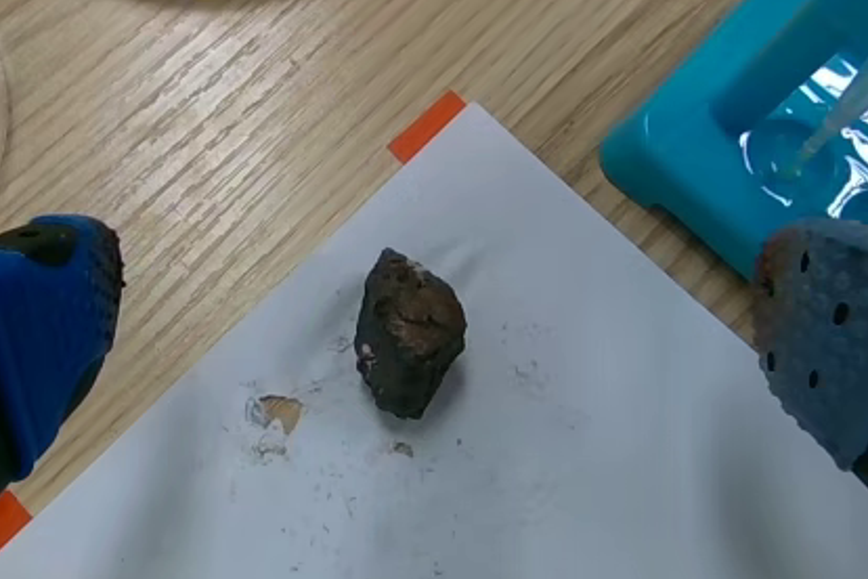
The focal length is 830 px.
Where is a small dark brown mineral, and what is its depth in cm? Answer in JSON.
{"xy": [411, 332], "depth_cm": 13.7}
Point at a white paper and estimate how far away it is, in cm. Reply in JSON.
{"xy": [569, 571], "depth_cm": 14.5}
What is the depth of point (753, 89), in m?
0.147
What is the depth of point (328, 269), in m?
0.160
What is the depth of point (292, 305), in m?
0.158
